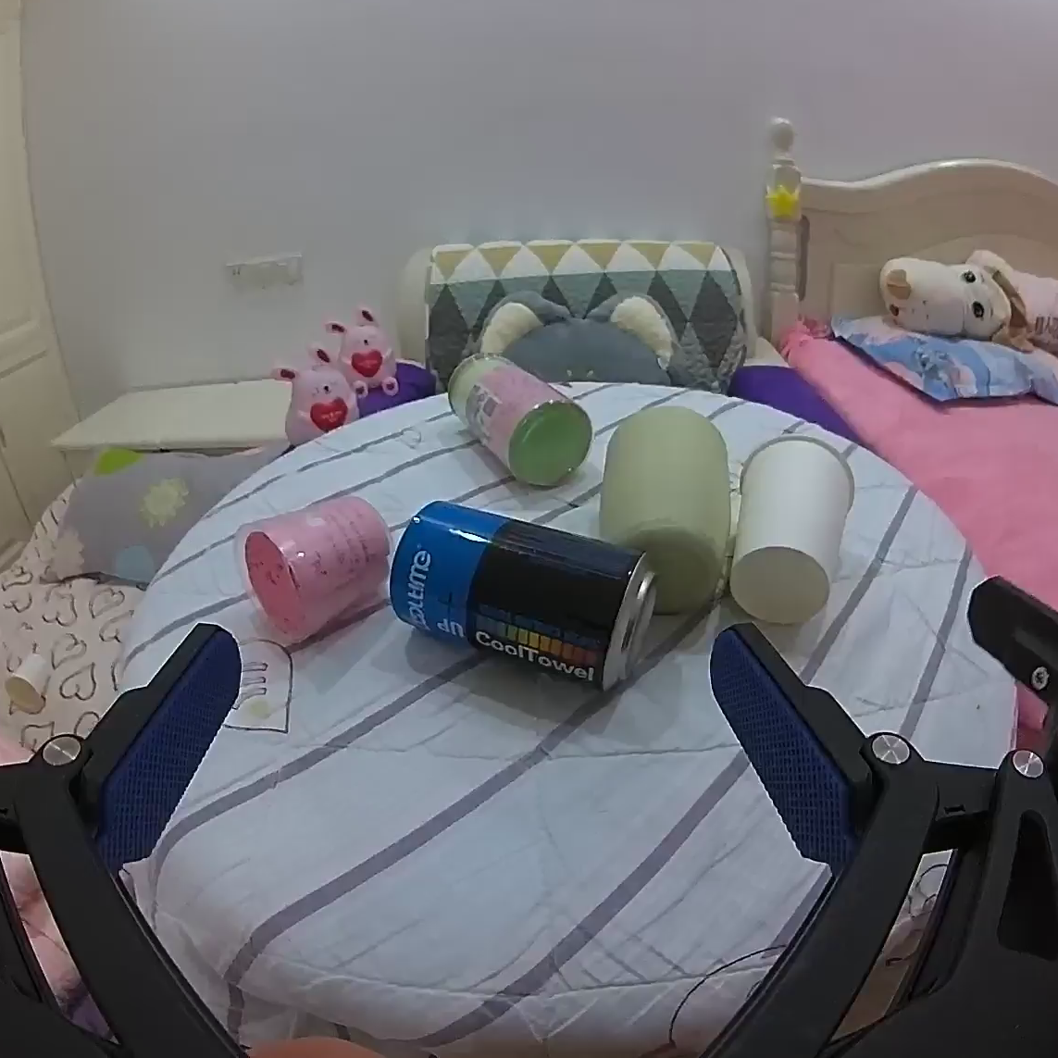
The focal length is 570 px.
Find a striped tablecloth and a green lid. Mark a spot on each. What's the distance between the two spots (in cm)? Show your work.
Striped tablecloth: at (484, 826), depth ≈ 17.7 cm
Green lid: at (553, 444), depth ≈ 38.6 cm
Difference across the image ≈ 15.3 cm
Depth difference = 38.6 − 17.7 = 20.9 cm
Total distance = √(difference across the image² + depth difference²) = √(15.3² + 20.9²) = 25.9 cm
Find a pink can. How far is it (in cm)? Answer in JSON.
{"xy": [313, 578], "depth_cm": 25.3}
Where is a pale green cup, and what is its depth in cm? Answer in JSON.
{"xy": [662, 517], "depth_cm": 25.4}
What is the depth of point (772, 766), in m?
0.08
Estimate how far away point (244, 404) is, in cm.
136.1
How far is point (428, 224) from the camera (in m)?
1.24
